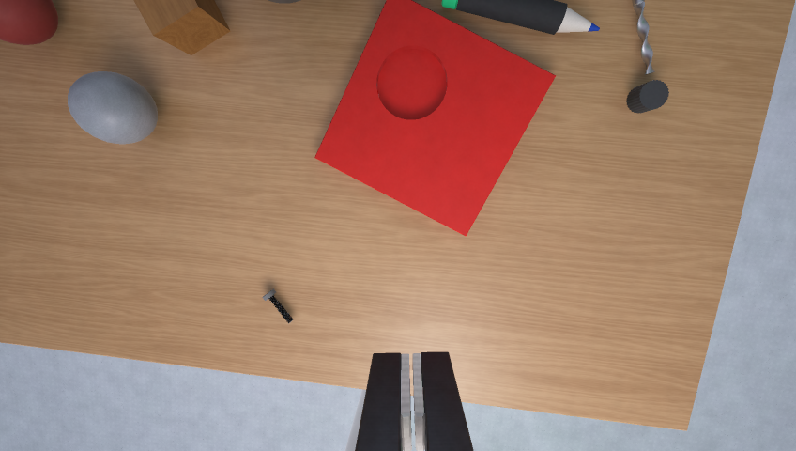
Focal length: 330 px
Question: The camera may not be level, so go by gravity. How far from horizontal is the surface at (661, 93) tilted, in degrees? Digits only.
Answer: 0

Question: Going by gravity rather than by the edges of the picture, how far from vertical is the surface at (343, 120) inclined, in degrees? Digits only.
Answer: 90

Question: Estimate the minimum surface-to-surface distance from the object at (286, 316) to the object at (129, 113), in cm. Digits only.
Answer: 12.8

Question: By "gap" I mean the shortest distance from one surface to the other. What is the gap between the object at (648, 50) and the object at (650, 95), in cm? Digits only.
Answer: 0.6

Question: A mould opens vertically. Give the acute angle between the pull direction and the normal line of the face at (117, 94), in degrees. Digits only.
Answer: 50

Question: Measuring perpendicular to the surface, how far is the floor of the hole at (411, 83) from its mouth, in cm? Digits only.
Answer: 0.6

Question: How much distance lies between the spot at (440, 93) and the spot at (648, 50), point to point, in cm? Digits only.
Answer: 12.5

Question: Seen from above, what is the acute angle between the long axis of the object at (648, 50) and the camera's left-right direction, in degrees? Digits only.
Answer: 75

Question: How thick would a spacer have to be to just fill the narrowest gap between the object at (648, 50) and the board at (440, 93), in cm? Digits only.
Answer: 5.3

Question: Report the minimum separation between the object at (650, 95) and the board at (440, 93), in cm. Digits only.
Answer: 4.8

